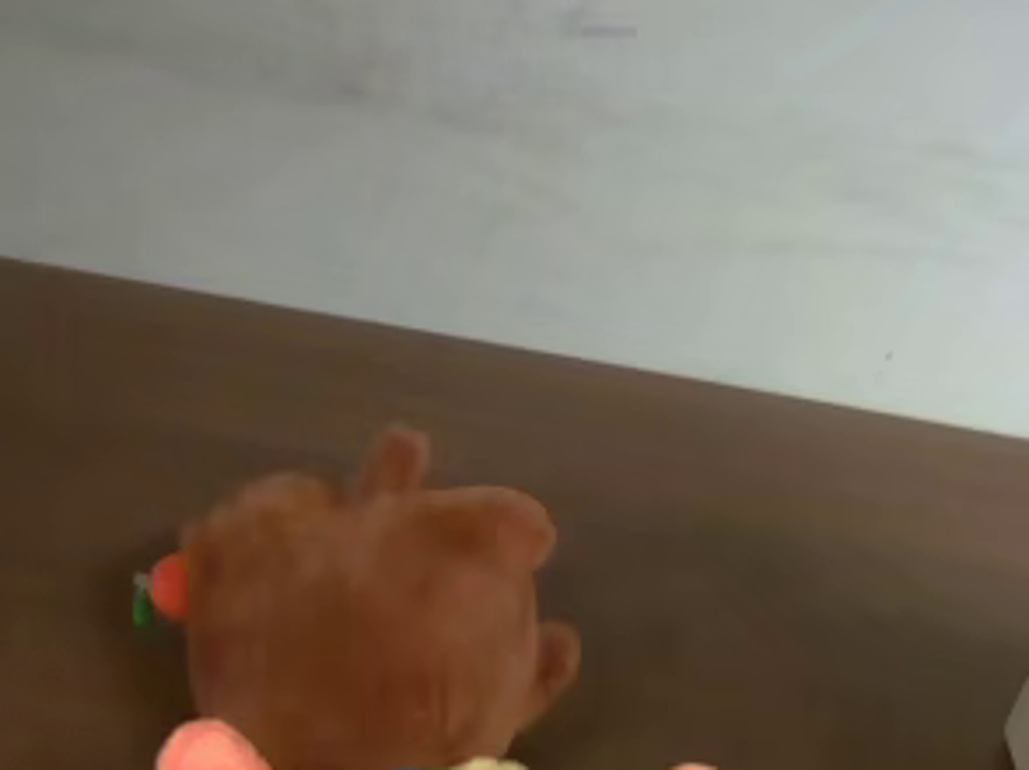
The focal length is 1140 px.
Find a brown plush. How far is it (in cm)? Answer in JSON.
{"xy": [376, 652], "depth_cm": 28.9}
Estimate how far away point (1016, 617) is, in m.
0.471
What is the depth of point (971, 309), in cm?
60.2
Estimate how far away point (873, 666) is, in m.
0.425
